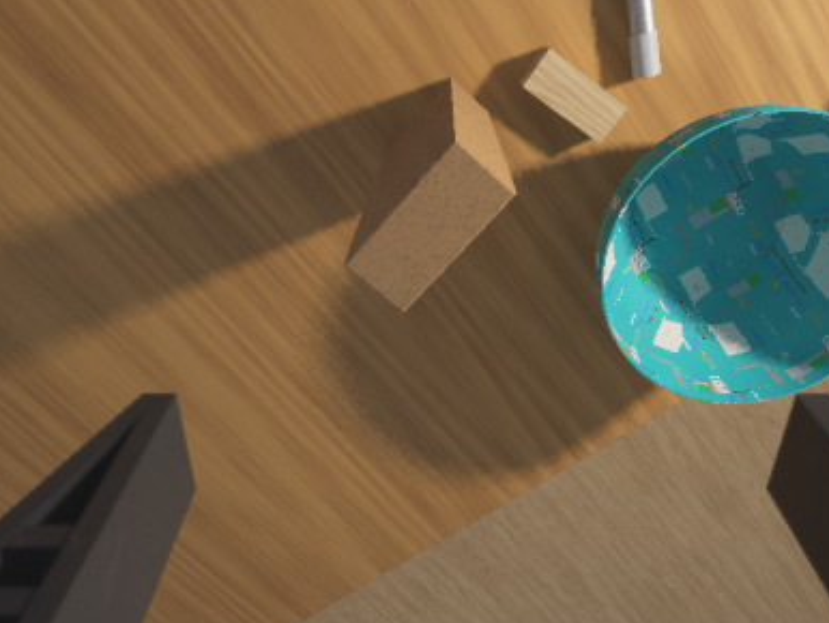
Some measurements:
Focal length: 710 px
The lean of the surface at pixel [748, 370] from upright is 12 deg.
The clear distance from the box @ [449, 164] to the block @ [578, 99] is 0.023 m.
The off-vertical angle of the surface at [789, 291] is 36 deg.
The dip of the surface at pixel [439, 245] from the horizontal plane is 0 deg.
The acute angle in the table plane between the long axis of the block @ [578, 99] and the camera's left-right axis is 34 deg.
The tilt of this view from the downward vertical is 24 deg.
